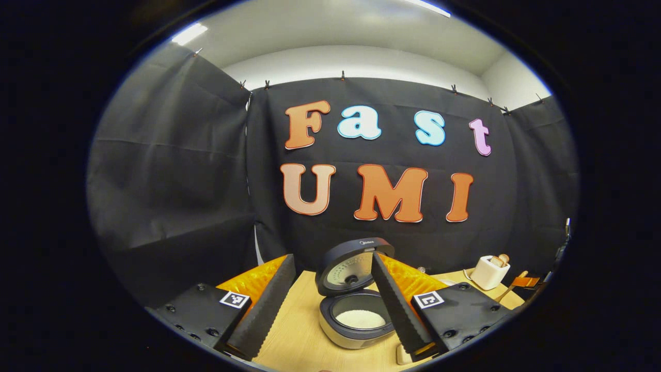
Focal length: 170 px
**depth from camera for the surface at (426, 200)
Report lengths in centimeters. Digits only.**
75.8

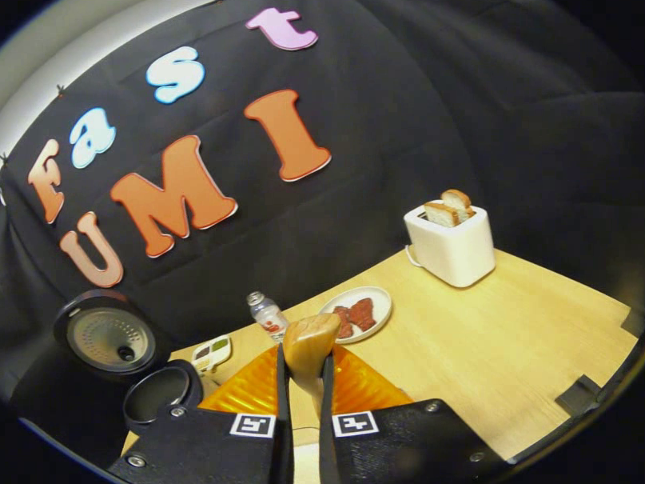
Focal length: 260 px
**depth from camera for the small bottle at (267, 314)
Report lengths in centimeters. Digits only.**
55.8

